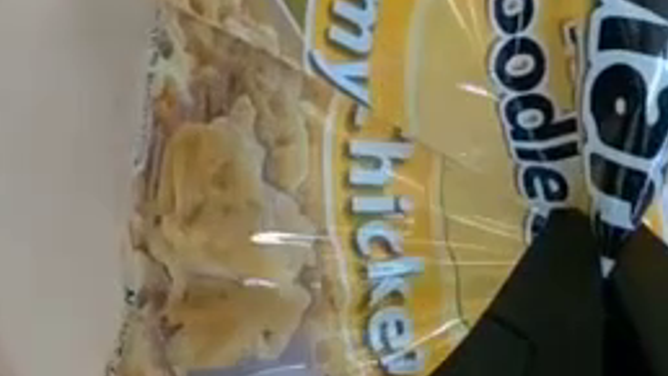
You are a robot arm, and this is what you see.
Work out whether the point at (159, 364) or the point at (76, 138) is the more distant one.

the point at (76, 138)

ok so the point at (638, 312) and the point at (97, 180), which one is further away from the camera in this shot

the point at (97, 180)

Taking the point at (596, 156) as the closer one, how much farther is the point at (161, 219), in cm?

about 4.4 cm

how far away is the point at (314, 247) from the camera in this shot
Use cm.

about 12.4 cm

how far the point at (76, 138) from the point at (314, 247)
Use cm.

about 15.6 cm

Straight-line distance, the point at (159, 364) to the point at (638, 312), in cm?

about 8.8 cm

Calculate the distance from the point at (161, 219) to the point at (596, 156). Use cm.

about 7.2 cm

